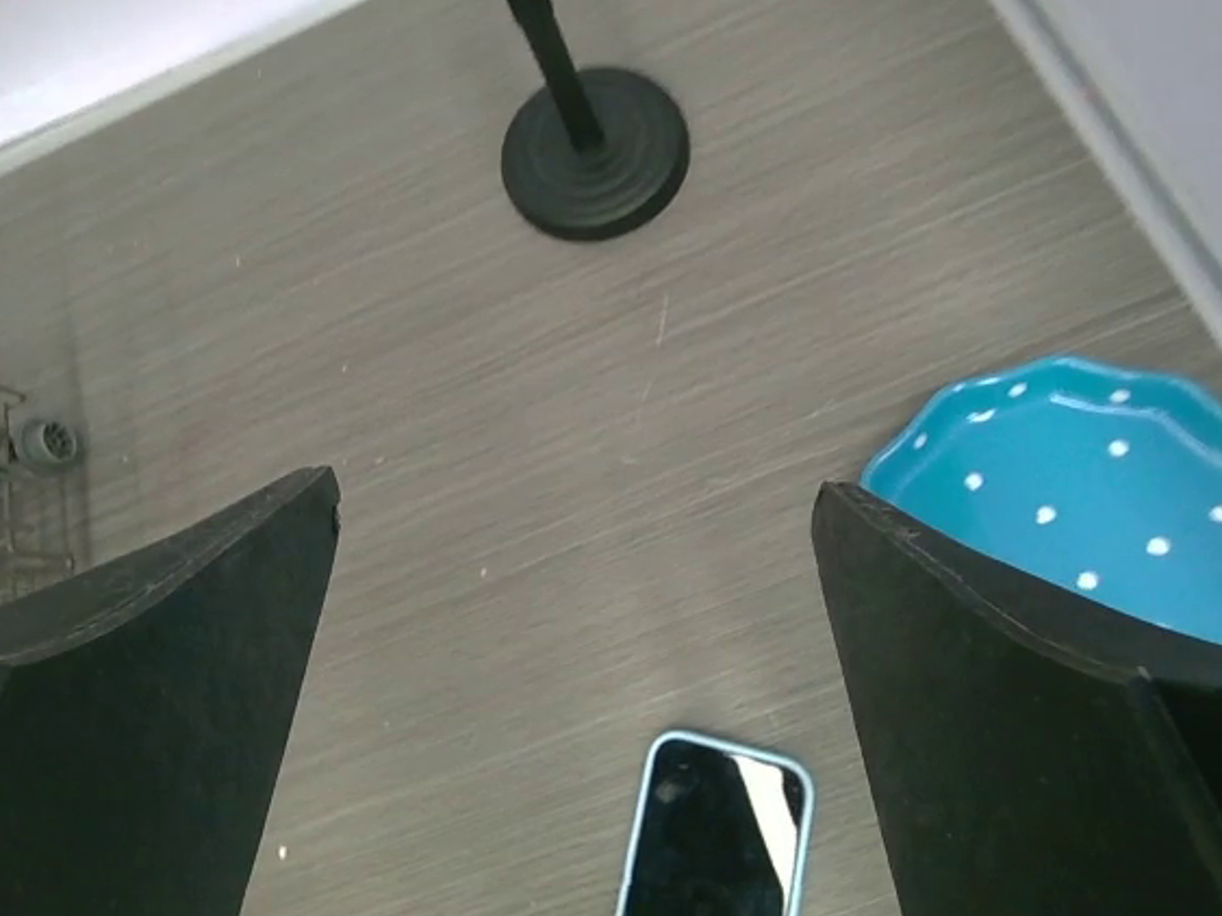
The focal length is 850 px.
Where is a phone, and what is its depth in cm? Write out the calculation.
Position in the image: (726, 810)
Endpoints: (635, 823), (806, 847)
Size in pixels = sqrt((806 - 635)^2 + (847 - 823)^2) = 173 px
Real size: about 7.6 cm
Distance from the camera = focal length * real size / size in pixels = 850 * 7.6 / 173 = 37.3 cm
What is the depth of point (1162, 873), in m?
0.065
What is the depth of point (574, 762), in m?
0.408
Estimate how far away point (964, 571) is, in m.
0.099
